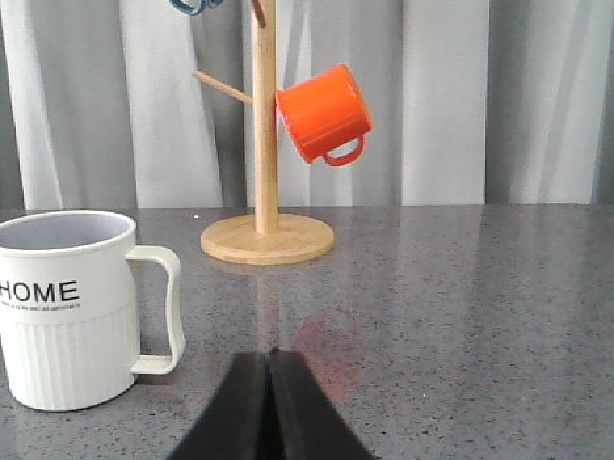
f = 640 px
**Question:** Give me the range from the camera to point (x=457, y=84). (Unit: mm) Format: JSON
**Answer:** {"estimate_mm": 717}

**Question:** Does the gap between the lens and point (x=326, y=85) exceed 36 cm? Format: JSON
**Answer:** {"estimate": true}

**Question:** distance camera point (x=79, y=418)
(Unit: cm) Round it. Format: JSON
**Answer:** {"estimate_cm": 35}

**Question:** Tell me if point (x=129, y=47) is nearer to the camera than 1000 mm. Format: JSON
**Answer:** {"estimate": true}

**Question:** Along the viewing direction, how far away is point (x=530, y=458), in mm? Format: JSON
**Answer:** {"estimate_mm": 322}

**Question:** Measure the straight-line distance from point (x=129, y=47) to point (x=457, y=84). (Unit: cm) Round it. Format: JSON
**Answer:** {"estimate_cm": 37}

